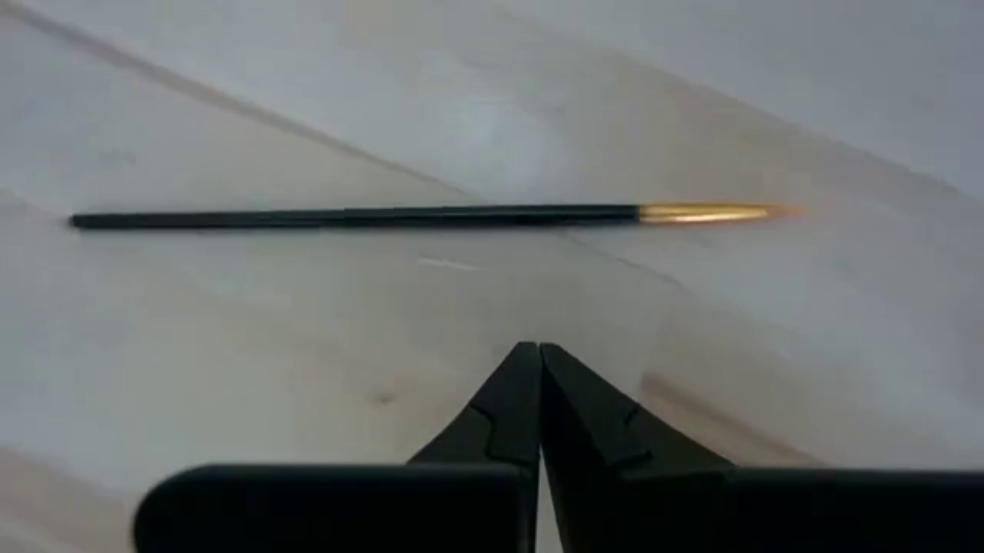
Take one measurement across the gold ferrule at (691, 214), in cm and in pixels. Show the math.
Physical size: about 3.0 cm
Endpoints: (640, 214), (786, 214)
Apparent size = 786 - 640 = 146 px
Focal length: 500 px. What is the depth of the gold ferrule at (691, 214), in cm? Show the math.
Distance from the camera = focal length * physical size / apparent size = 500 * 3.0 / 146 = 10.3 cm
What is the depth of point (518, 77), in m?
0.101
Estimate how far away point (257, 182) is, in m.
0.099
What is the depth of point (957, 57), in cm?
10.4
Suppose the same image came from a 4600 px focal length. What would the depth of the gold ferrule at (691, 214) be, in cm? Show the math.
Distance from the camera = focal length * physical size / apparent size = 4600 * 3.0 / 146 = 94.5 cm
